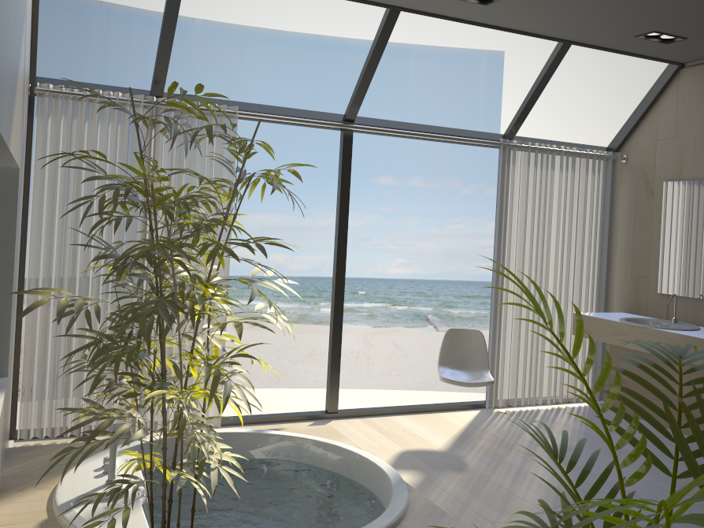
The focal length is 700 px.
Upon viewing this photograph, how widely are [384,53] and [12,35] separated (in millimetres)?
14261

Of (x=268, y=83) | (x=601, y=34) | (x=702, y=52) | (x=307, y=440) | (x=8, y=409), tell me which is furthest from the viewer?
(x=268, y=83)

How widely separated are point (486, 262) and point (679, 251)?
10.7 m

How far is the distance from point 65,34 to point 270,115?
1061 centimetres

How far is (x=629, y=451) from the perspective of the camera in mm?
4659

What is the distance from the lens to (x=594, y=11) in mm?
4157

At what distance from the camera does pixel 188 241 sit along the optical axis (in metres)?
4.39

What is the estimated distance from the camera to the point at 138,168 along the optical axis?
13.8 ft

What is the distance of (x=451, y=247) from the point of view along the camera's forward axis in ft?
52.3

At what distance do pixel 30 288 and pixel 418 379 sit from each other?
1271 cm

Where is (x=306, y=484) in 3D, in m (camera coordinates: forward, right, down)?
(3.71, -0.24, 1.14)

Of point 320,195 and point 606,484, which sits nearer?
point 606,484

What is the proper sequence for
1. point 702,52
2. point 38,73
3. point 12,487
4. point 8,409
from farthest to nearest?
point 38,73
point 702,52
point 8,409
point 12,487

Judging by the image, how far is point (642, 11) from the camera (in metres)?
4.11

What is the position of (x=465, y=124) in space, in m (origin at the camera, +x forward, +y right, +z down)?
(15.78, 2.60, -3.19)

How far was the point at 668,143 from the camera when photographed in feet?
17.8

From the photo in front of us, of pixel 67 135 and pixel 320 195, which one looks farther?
pixel 320 195

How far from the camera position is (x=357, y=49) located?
15.4m

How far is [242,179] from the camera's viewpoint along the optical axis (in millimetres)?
2198

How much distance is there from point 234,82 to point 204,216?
1328 centimetres

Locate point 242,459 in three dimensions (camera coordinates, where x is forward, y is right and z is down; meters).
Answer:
(4.03, -0.62, 1.10)

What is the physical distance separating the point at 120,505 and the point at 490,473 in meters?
2.09
